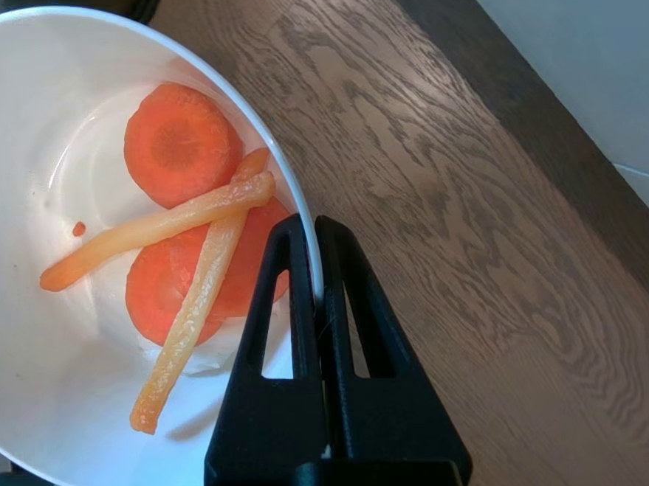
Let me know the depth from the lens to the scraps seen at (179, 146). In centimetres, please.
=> around 12.8 centimetres
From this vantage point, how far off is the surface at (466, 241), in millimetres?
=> around 746 millimetres
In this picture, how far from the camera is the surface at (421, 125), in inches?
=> around 27.3 inches
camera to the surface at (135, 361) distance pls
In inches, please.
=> around 6.3 inches
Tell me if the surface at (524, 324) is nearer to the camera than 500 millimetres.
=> no
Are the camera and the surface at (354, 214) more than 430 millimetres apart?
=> yes
